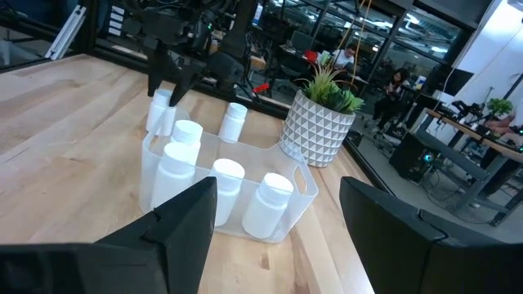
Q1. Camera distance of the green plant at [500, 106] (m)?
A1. Roughly 2.653 m from the viewpoint.

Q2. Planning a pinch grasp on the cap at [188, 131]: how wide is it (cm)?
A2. My estimate is 3.0 cm.

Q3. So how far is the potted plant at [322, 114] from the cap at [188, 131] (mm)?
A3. Around 299 mm.

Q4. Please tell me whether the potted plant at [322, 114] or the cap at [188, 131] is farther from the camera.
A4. The potted plant is the farther one.

